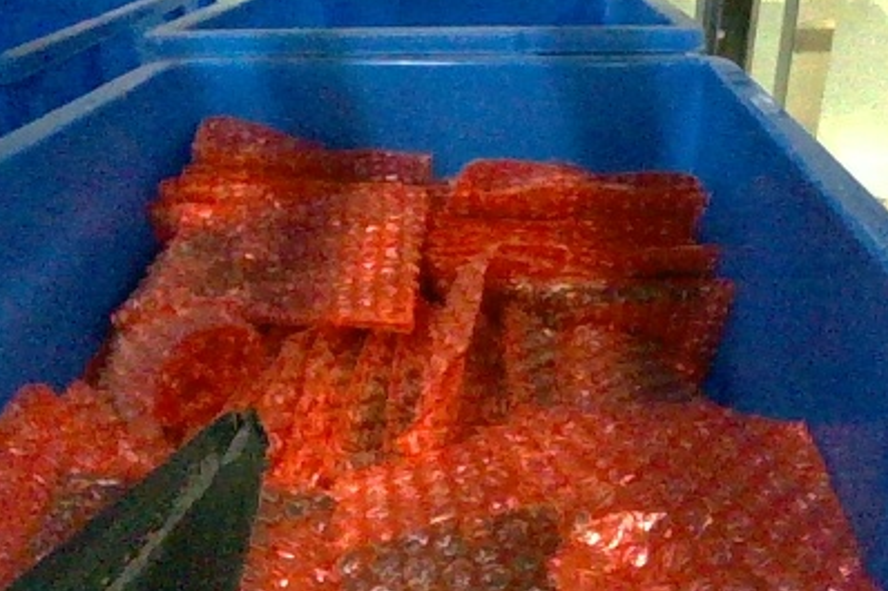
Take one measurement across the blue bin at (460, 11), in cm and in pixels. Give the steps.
Physical size ≈ 35.4 cm
Edge pixels: (194, 14), (676, 10)
Apparent size = √((676 − 194)² + (14 − 10)²) = 482 px
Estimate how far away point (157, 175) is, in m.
0.495
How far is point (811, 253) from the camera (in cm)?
33.3
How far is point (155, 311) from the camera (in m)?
0.406
